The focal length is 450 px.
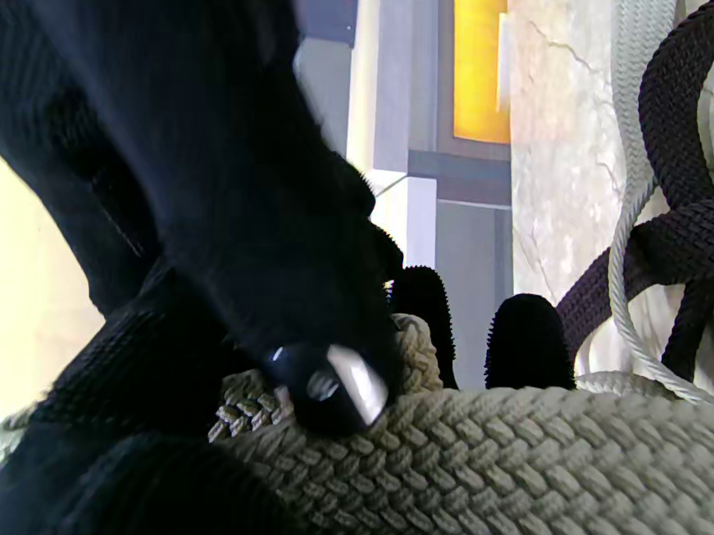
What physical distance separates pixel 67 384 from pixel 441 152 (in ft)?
1.583

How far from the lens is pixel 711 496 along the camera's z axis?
2.29 inches

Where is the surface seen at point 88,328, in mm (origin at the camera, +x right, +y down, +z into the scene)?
(-256, 58, 405)

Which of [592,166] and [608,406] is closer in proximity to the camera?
[608,406]

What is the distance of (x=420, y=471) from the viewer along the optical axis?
0.066 m

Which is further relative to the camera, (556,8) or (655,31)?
(556,8)

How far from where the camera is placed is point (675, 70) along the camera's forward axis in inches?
8.28

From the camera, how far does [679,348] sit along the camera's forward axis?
0.714 feet

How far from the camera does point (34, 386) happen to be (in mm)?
386

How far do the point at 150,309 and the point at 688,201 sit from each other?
0.228 metres

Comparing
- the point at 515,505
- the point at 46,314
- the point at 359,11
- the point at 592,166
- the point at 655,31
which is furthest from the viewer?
the point at 359,11

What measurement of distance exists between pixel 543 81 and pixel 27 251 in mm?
517

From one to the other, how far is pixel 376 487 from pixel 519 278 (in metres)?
0.443

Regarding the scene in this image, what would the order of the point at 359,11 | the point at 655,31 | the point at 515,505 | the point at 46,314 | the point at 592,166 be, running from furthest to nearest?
the point at 359,11, the point at 46,314, the point at 592,166, the point at 655,31, the point at 515,505

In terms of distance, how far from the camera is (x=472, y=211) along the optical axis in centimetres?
49.8

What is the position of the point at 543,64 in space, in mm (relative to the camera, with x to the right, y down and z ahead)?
(172, -188, 440)

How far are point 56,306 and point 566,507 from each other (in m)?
0.467

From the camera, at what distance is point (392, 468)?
67 mm

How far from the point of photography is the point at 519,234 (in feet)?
1.589

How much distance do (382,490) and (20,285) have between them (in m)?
0.470

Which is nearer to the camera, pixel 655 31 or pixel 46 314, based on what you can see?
pixel 655 31

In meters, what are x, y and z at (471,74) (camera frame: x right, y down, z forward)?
(0.128, -0.216, 0.528)

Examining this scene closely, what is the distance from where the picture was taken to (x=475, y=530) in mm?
60
